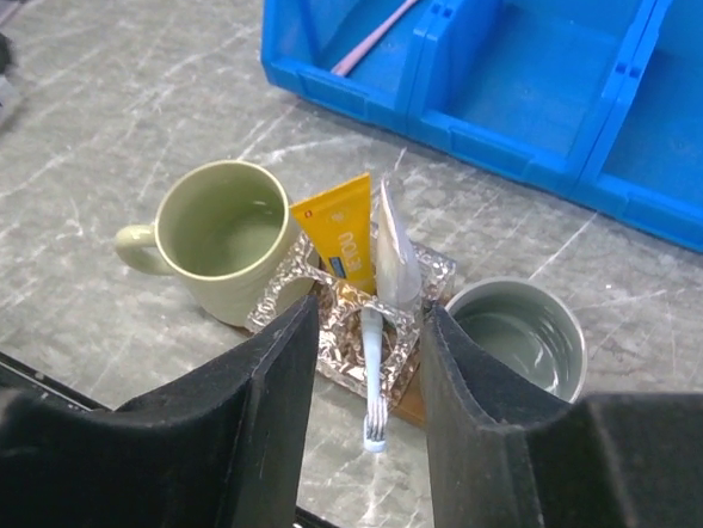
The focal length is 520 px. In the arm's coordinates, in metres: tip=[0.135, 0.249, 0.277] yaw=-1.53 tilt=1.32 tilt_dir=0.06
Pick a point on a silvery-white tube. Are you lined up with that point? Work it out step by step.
Silvery-white tube: pixel (394, 251)
Where the gripper would land if it went straight down: (412, 424)
Offset right in the picture ≈ 0.002 m
Offset up in the picture ≈ 0.062 m
Picture right, in the arm's axes = (cos(yaw), sin(yaw)) = (cos(-1.53), sin(-1.53)) = (0.041, -0.999)
Picture up, in the arm's axes = (-sin(yaw), cos(yaw)) = (0.999, 0.041)
Move = offset right × picture right + offset up × picture up = 0.002 × (0.041, -0.999) + 0.062 × (0.999, 0.041) = (0.062, 0.001) m
New position = tip + move = (0.135, 0.249) + (0.062, 0.001) = (0.197, 0.250) m
Length of the move = √(0.062² + 0.001²) = 0.062 m
Lined up (within 0.02 m)? 0.062 ≥ 0.02, so no
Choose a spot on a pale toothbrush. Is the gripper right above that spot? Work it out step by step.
Pale toothbrush: pixel (371, 367)
Where the gripper would land if it went straight down: (412, 424)
Offset right in the picture ≈ -0.016 m
Offset up in the picture ≈ 0.017 m
Picture right, in the arm's axes = (cos(yaw), sin(yaw)) = (cos(-1.53), sin(-1.53)) = (0.041, -0.999)
Picture up, in the arm's axes = (-sin(yaw), cos(yaw)) = (0.999, 0.041)
Move = offset right × picture right + offset up × picture up = -0.016 × (0.041, -0.999) + 0.017 × (0.999, 0.041) = (0.016, 0.017) m
New position = tip + move = (0.135, 0.249) + (0.016, 0.017) = (0.151, 0.266) m
Length of the move = √(0.016² + 0.017²) = 0.023 m
Lined up (within 0.02 m)? 0.023 ≥ 0.02, so no
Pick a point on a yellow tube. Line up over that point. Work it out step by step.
Yellow tube: pixel (341, 238)
Where the gripper would land if it went straight down: (412, 424)
Offset right in the picture ≈ -0.032 m
Offset up in the picture ≈ 0.089 m
Picture right, in the arm's axes = (cos(yaw), sin(yaw)) = (cos(-1.53), sin(-1.53)) = (0.041, -0.999)
Picture up, in the arm's axes = (-sin(yaw), cos(yaw)) = (0.999, 0.041)
Move = offset right × picture right + offset up × picture up = -0.032 × (0.041, -0.999) + 0.089 × (0.999, 0.041) = (0.088, 0.036) m
New position = tip + move = (0.135, 0.249) + (0.088, 0.036) = (0.223, 0.285) m
Length of the move = √(0.088² + 0.036²) = 0.095 m
Lined up before moving (within 0.02 m)? 0.095 ≥ 0.02, so no
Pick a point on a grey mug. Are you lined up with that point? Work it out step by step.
Grey mug: pixel (517, 338)
Where the gripper would land if it went straight down: (412, 424)
Offset right in the picture ≈ 0.079 m
Offset up in the picture ≈ 0.055 m
Picture right, in the arm's axes = (cos(yaw), sin(yaw)) = (cos(-1.53), sin(-1.53)) = (0.041, -0.999)
Picture up, in the arm's axes = (-sin(yaw), cos(yaw)) = (0.999, 0.041)
Move = offset right × picture right + offset up × picture up = 0.079 × (0.041, -0.999) + 0.055 × (0.999, 0.041) = (0.058, -0.077) m
New position = tip + move = (0.135, 0.249) + (0.058, -0.077) = (0.193, 0.172) m
Length of the move = √(0.058² + (-0.077)²) = 0.096 m
Lined up (within 0.02 m)? 0.096 ≥ 0.02, so no
